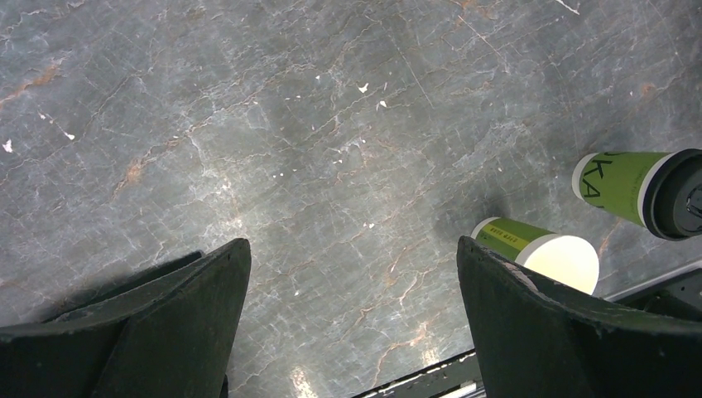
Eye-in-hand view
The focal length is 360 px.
If something struck the lid on its right as seen in the photo, would the lid move toward the edge or the middle of the frame?
the middle
If a laser dot intended for the lid fell on the cup, would the dot be off to the left or right of where it should be?
left
If you swept your gaze across the photo from one side edge to the other, which edge, left or right, should you start from to reach the cup as late as possible?
left
If pixel rows were numbered from the bottom of the photo upward, which of the cup or the lid would sit on a lower-numbered row?
the cup
